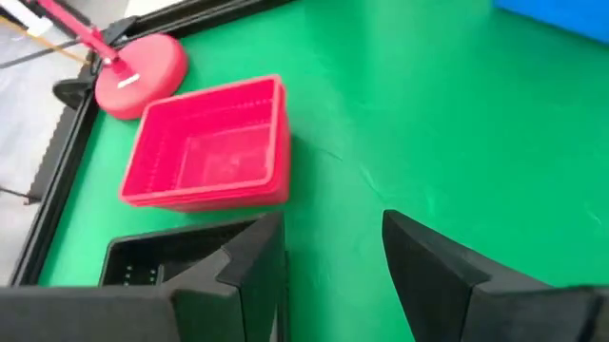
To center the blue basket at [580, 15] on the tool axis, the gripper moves 231 mm right and 96 mm up.
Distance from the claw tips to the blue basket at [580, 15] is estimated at 324 mm.
